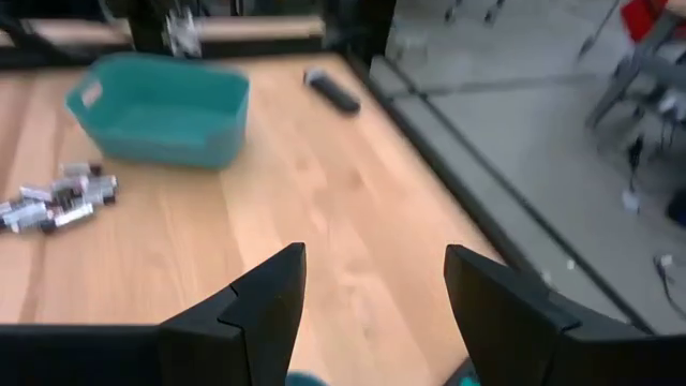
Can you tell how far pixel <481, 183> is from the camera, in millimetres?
Approximately 1898 mm
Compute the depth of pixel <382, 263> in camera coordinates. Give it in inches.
Approximately 16.1 in
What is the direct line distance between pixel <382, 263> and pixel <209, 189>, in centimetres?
Approximately 23.8 cm
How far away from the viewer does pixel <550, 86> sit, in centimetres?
Approximately 286.9 cm
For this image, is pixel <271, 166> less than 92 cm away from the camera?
Yes
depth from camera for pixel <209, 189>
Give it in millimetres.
Approximately 445 mm
